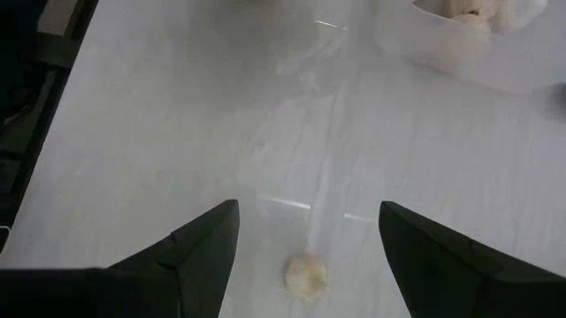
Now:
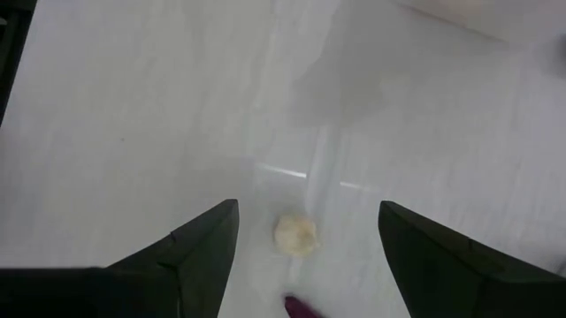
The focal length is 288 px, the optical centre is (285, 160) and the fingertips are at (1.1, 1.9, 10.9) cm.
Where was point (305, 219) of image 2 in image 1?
[315, 262]
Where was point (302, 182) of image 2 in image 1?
[306, 215]
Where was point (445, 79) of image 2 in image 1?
[447, 124]
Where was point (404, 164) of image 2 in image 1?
[408, 200]
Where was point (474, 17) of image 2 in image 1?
[473, 69]
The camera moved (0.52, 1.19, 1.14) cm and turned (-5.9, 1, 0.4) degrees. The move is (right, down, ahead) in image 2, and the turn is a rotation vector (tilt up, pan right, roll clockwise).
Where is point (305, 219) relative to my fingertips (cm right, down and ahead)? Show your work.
In image 1: (315, 262)
Lens distortion: small, but the point shifts too little to triangulate reliably
Depth by eye ≈ 23.3 cm
Right of the camera = (x - centre x) * depth / focal length = (305 - 285) * 23.3 / 288 = 1.6 cm
Down from the camera = (y - centre y) * depth / focal length = (219 - 160) * 23.3 / 288 = 4.8 cm
From the fingertips = (right, down, depth) - fingertips = (1.6, 4.8, 23.3) - (1.1, 1.9, 10.9) = (0.5, 2.9, 12.4) cm
Between the fingers? no
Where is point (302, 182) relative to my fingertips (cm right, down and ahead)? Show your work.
In image 1: (306, 215)
Lens distortion: too large to triangulate
Depth by eye ≈ 23.4 cm
Right of the camera = (x - centre x) * depth / focal length = (302 - 285) * 23.4 / 288 = 1.4 cm
Down from the camera = (y - centre y) * depth / focal length = (182 - 160) * 23.4 / 288 = 1.8 cm
From the fingertips = (right, down, depth) - fingertips = (1.4, 1.8, 23.4) - (1.1, 1.9, 10.9) = (0.3, -0.1, 12.5) cm
Between the fingers? no
